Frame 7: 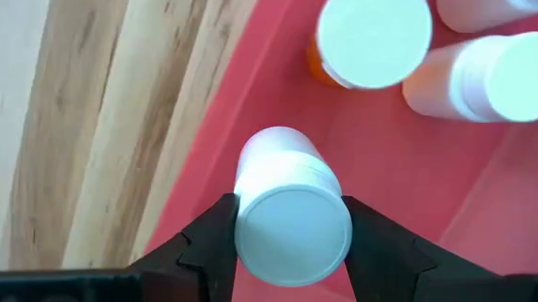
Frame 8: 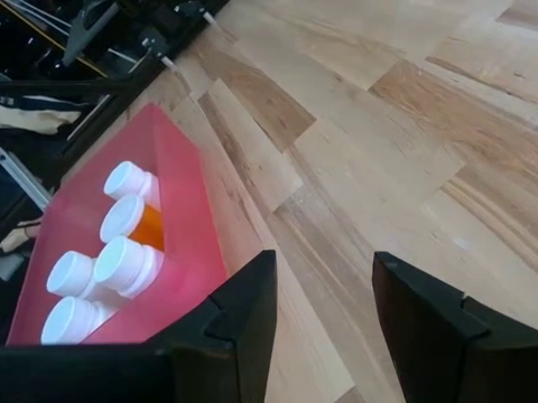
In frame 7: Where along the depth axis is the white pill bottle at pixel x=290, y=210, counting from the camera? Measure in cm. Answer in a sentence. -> It's 8.8 cm away.
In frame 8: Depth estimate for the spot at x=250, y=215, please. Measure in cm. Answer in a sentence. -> The depth is 31.1 cm.
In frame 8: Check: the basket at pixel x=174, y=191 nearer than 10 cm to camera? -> nope
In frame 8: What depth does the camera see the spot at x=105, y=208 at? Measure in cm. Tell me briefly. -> Looks like 46.5 cm.
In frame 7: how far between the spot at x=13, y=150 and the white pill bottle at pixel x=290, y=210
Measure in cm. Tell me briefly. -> About 20.8 cm.
